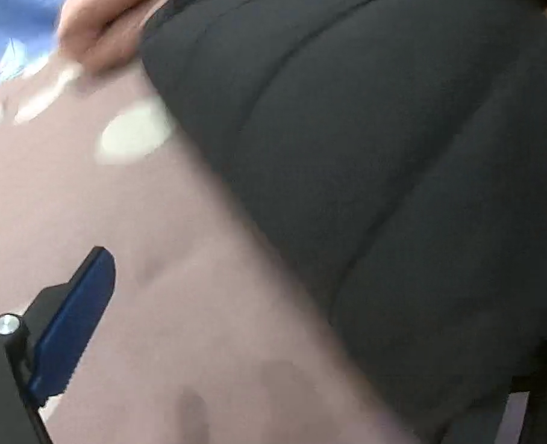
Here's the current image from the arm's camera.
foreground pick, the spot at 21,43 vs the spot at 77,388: the spot at 77,388
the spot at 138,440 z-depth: 132 mm
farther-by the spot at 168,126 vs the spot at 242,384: 118 mm
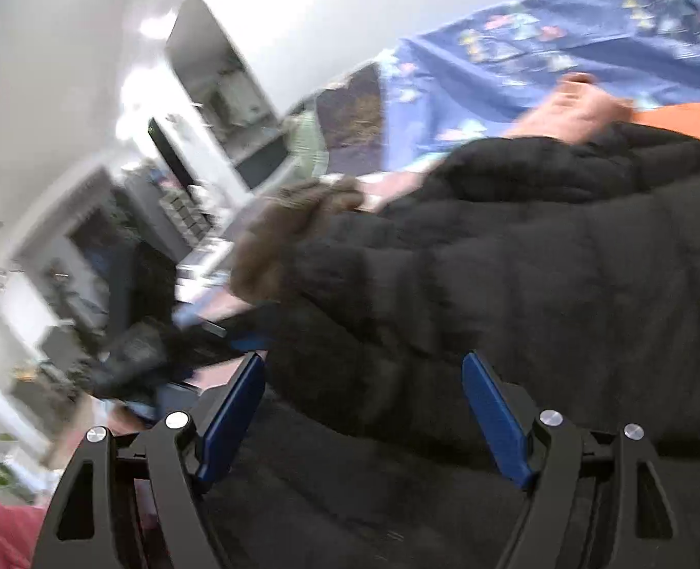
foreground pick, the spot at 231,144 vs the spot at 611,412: the spot at 611,412
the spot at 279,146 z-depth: 3302 mm
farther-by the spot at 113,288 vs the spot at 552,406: 57 mm
